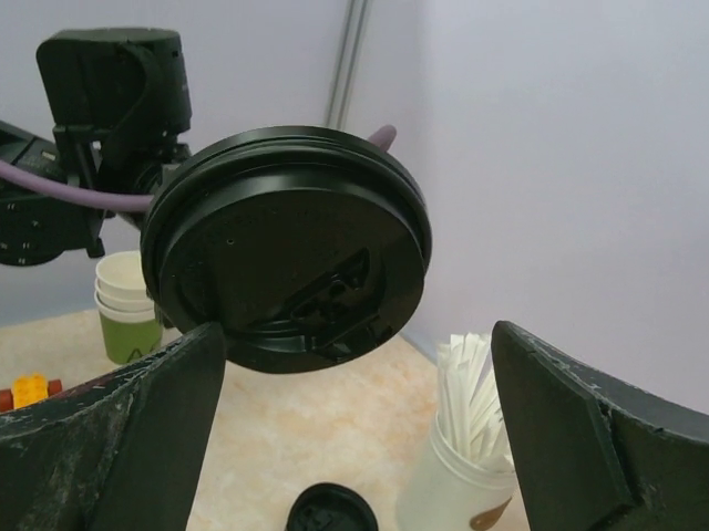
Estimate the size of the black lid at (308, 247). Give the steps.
Physical size ~ 8.2 cm
Edges: (143, 264), (431, 235)
Size in the image = sqrt((431 - 143)**2 + (264 - 235)**2) = 289 px
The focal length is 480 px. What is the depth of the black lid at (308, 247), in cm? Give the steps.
Depth = focal length * physical size / size in the image = 480 * 8.2 / 289 = 13.6 cm
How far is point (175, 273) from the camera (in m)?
0.130
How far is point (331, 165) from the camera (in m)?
0.120
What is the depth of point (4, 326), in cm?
71.7
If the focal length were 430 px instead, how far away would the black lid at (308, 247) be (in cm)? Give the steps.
Depth = focal length * physical size / size in the image = 430 * 8.2 / 289 = 12.2 cm
